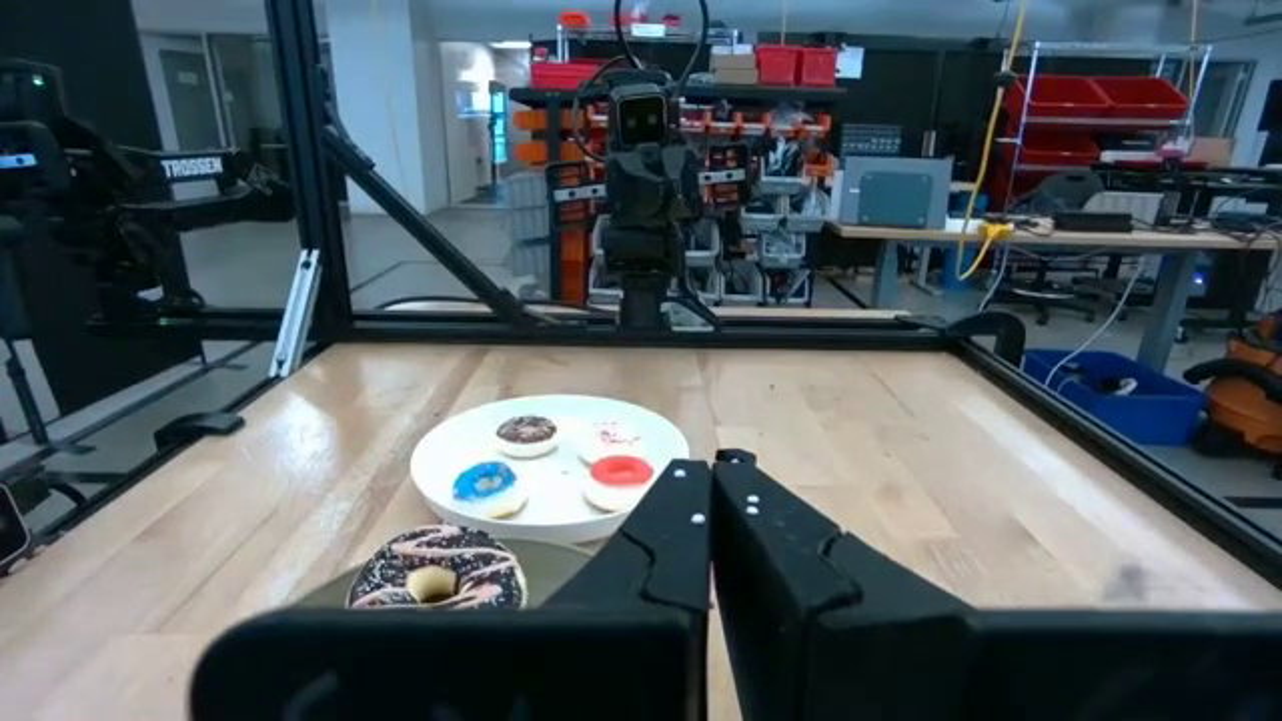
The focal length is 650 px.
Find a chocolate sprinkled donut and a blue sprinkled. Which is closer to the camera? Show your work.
Chocolate sprinkled donut: pixel (443, 567), depth ≈ 31.6 cm
Blue sprinkled: pixel (487, 479), depth ≈ 42.6 cm
Comparison: 31.6 < 42.6
Answer: chocolate sprinkled donut
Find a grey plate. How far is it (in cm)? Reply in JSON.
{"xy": [549, 561], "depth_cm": 35.0}
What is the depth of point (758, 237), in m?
2.12
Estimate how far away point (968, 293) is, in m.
3.27
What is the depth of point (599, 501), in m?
0.41
